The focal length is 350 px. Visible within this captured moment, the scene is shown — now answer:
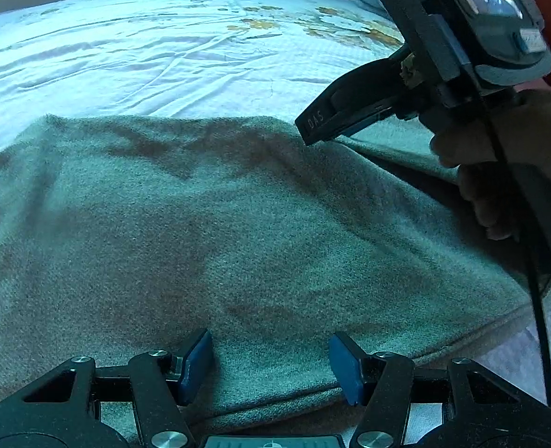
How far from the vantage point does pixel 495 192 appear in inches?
6.71

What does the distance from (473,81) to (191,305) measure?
0.152m

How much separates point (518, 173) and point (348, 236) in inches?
4.03

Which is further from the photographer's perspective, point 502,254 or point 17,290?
point 502,254

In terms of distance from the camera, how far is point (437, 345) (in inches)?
5.90

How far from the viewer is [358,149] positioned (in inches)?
9.69

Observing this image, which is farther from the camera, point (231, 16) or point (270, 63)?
point (231, 16)

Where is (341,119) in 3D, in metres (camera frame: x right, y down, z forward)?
(0.033, -0.053, 0.173)

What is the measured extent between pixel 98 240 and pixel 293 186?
12.0cm

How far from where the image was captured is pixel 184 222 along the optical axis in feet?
0.607

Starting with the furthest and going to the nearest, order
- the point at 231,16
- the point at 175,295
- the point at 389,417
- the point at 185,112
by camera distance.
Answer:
1. the point at 231,16
2. the point at 185,112
3. the point at 175,295
4. the point at 389,417

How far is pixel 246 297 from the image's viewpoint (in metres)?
0.161

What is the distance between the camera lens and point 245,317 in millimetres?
152

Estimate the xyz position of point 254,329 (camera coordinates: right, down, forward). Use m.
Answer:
(-0.009, 0.046, 0.148)

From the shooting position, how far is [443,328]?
0.518 ft

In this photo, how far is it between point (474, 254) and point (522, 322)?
5.7 centimetres

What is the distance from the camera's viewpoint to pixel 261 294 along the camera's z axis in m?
0.163

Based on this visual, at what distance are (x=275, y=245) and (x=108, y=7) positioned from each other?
782 millimetres

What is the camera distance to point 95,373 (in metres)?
0.085

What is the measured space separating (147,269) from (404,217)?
15.8cm

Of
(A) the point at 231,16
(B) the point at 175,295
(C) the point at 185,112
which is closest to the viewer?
(B) the point at 175,295

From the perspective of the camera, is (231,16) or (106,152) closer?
(106,152)

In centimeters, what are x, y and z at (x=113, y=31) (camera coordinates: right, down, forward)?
(-25.8, -31.8, 46.3)
